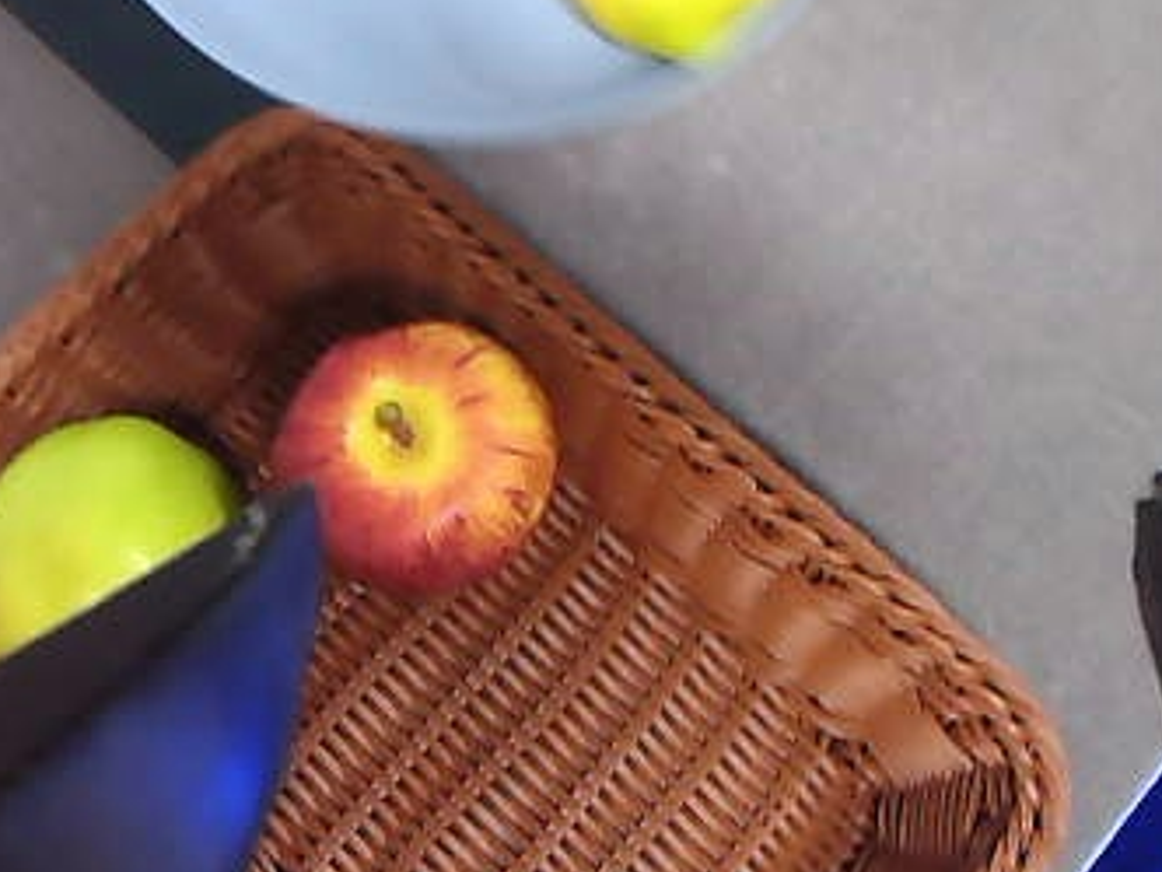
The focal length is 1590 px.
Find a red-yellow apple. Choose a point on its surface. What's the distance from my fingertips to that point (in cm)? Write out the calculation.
Where the fingertips would meet: pixel (732, 533), depth ≈ 13.3 cm
Red-yellow apple: pixel (414, 428), depth ≈ 40.7 cm
Forward = object depth - fingertip depth = 40.7 - 13.3 = 27.4 cm
Right of the fingertips ≈ -8.1 cm
Down from the fingertips ≈ 2.9 cm
Total distance = √(forward² + right² + down²) = √(27.4² + (-8.1)² + 2.9²) = 28.7 cm
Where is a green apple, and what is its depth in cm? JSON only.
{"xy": [103, 499], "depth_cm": 40.5}
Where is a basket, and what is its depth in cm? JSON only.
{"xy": [680, 786], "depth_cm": 44.1}
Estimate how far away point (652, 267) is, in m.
0.504
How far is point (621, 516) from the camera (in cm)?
45.9
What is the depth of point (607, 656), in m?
0.454
